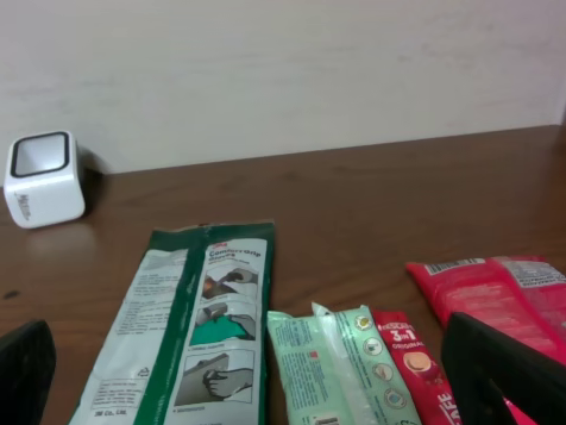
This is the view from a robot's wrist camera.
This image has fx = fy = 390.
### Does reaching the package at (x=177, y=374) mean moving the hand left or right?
left

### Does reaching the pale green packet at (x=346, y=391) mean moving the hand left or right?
right

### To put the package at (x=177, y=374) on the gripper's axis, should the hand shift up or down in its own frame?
down

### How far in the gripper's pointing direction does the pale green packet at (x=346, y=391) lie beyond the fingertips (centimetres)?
10.0 cm

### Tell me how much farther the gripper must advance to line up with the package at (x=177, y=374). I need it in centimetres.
12.3 cm

